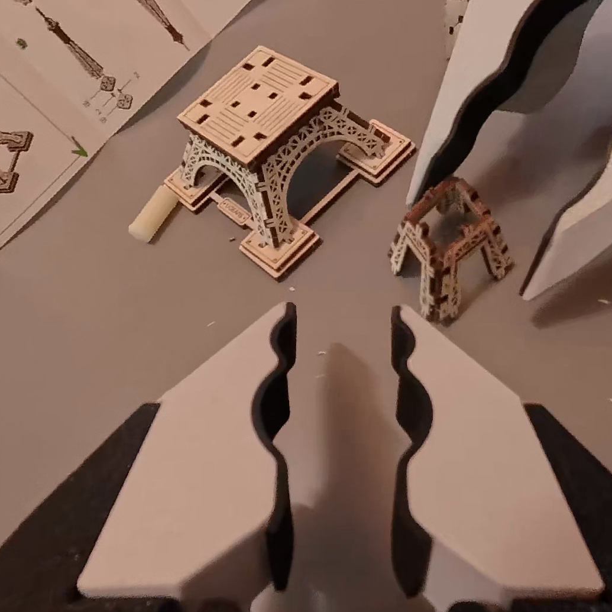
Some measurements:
(1) Depth to the short cream stick @ <153, 216>, please. Measure in m. Roughly is fine.
Solution: 0.22 meters.
(2) i need the depth for the spot at <204, 424>
Measure in m. Roughly is fine.
Solution: 0.09 meters.
(3) Let me know whether the spot at <209, 33> is farther from the camera than 0.4 meters. Return a boolean.
Solution: False
